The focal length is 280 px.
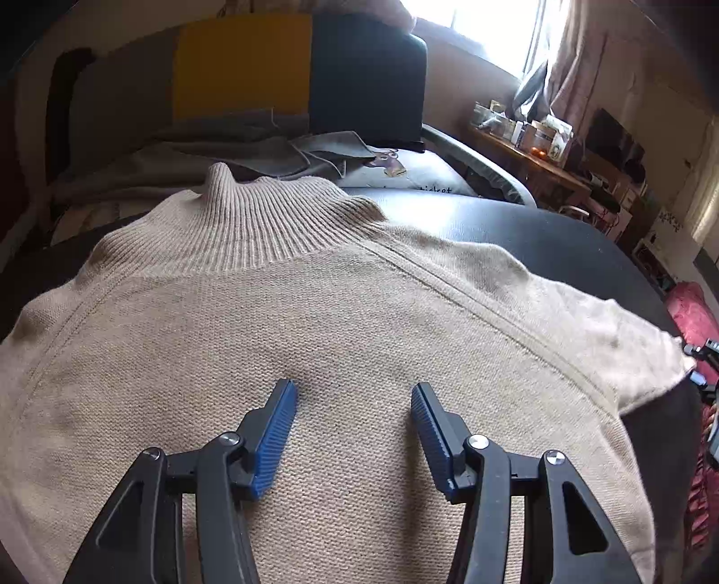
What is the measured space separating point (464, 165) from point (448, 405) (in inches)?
30.21

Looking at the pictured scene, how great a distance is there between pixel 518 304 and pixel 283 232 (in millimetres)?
194

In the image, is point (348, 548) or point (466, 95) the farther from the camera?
point (466, 95)

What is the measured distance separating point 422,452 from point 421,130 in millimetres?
938

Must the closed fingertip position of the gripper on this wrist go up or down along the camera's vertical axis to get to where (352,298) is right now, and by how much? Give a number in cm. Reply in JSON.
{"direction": "up", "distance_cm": 4.3}

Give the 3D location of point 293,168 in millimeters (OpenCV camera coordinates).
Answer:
(-116, -279, 482)

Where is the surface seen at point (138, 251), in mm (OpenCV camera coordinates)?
(-169, -47, 168)

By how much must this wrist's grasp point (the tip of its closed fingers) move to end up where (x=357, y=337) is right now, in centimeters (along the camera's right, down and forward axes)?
(0.3, -2.1, 2.2)

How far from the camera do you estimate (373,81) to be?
0.594m

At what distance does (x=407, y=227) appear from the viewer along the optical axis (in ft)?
0.766

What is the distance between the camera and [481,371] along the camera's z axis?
14.7cm

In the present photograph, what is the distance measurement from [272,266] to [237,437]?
131mm

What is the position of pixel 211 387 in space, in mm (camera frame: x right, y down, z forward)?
(-69, 36, 119)

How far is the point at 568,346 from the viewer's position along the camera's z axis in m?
0.167

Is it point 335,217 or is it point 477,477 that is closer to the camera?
point 477,477

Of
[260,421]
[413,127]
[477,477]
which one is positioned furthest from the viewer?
[413,127]

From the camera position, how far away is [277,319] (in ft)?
0.502

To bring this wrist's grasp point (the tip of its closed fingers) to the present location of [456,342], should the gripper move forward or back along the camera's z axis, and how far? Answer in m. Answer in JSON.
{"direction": "forward", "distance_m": 0.028}

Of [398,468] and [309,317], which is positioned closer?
[398,468]

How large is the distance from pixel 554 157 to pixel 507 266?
120.4cm

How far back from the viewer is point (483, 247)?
0.232 m

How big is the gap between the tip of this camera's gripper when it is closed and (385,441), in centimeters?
3.2

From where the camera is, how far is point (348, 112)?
0.633 metres

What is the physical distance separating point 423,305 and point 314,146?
532 millimetres

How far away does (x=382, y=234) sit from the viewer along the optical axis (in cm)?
22.4

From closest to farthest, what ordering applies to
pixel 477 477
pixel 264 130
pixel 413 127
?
pixel 477 477 → pixel 264 130 → pixel 413 127

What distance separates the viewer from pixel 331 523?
88 millimetres
